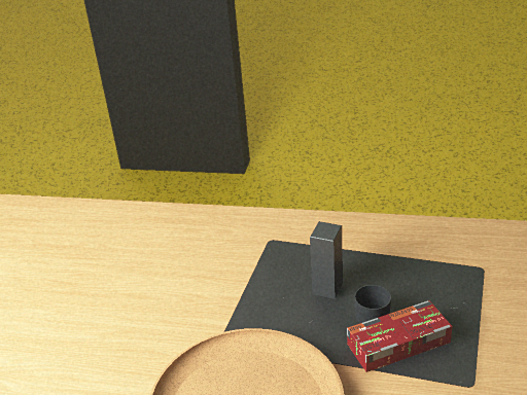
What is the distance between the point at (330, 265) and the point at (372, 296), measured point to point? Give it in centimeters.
Approx. 6.9 cm.
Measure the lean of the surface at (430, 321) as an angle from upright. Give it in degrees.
Approx. 90°.
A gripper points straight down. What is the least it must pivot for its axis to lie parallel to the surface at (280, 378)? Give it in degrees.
Approx. 90°.
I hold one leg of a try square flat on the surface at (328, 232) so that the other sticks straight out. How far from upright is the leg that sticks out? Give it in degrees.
Approx. 0°.
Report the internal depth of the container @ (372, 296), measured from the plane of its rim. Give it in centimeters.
Approx. 3.1 cm.
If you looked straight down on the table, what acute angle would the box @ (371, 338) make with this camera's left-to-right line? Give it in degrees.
Approx. 21°.
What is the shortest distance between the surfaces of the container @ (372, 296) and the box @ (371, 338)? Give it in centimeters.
Approx. 0.8 cm.
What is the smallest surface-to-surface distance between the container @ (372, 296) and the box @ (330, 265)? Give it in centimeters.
Approx. 3.5 cm.
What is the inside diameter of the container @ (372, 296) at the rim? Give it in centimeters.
Approx. 4.4 cm.
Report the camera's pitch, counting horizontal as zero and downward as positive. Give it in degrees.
Approx. 34°.
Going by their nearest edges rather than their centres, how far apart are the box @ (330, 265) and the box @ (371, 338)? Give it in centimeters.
Approx. 8.1 cm.
